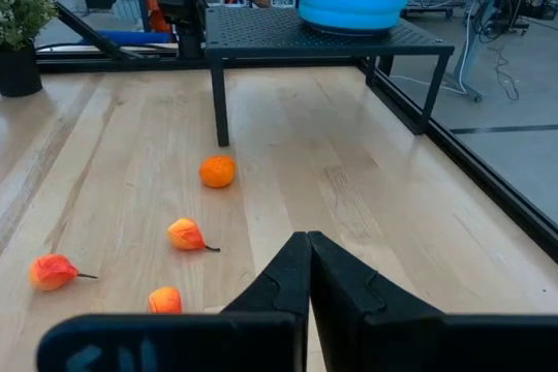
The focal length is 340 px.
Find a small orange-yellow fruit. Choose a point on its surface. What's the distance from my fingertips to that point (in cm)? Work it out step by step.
Where the fingertips would meet: at (305, 244), depth ≈ 10.9 cm
Small orange-yellow fruit: at (217, 166), depth ≈ 39.2 cm
Ahead = object depth - fingertip depth = 39.2 - 10.9 = 28.3 cm
Right of the fingertips ≈ -7.6 cm
Down from the fingertips ≈ -4.3 cm
Straight-line distance = √(ahead² + right² + down²) = √(28.3² + (-7.6)² + (-4.3)²) = 29.6 cm
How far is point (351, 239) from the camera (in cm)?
34.7
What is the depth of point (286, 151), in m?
0.471
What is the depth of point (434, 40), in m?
0.441
